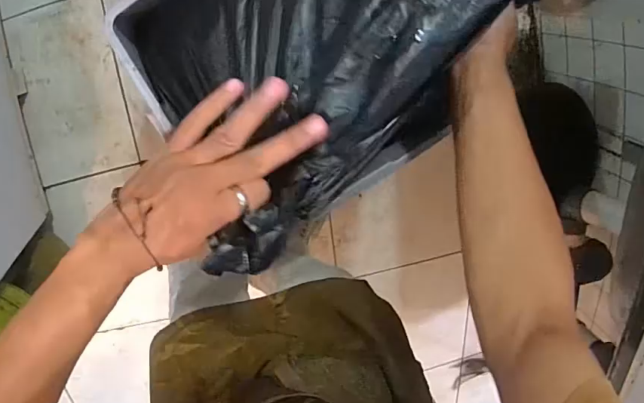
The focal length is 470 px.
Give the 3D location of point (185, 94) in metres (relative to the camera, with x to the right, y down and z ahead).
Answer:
(-0.124, -0.102, 0.414)

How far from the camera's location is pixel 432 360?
1334 mm

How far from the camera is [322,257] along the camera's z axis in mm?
1113

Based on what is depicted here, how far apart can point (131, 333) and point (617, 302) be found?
106.8 centimetres

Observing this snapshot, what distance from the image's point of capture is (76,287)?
0.293 m

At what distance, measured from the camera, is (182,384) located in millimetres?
533

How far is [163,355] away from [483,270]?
440 millimetres

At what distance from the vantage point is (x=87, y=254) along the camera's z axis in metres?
0.304

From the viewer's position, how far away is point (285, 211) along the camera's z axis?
337 mm

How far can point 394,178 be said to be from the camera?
111.2 cm

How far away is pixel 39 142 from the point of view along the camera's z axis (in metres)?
0.874

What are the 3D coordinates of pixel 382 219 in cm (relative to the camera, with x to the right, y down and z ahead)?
(14.8, 4.2, 113.1)

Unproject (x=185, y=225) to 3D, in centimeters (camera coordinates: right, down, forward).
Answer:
(-9.7, 1.6, 32.1)

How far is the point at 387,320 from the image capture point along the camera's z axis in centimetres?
65.9
